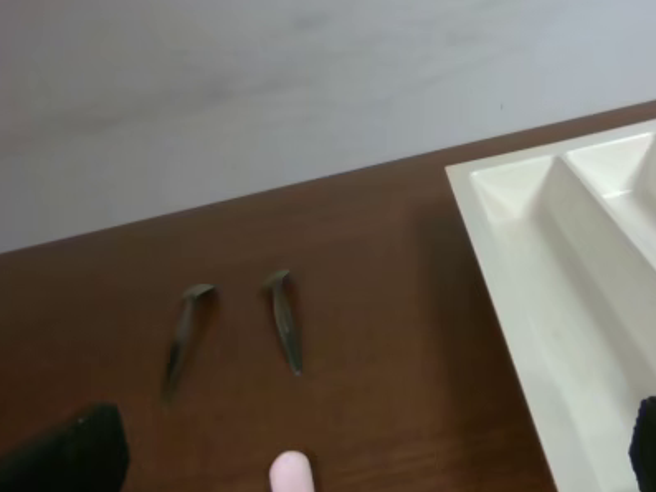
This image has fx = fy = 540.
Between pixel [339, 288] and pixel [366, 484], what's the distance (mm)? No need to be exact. Approximately 179mm
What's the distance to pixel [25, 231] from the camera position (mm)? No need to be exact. Approximately 678mm
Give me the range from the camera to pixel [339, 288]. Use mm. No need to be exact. Approximately 433mm
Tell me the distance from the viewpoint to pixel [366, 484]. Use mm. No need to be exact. Approximately 278mm
